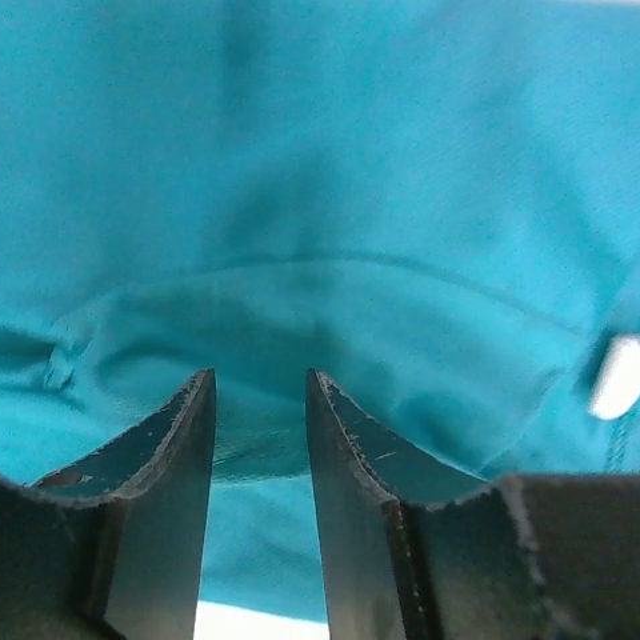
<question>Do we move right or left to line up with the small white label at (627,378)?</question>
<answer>Right.</answer>
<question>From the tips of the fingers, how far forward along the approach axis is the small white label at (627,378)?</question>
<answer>About 0.8cm.</answer>
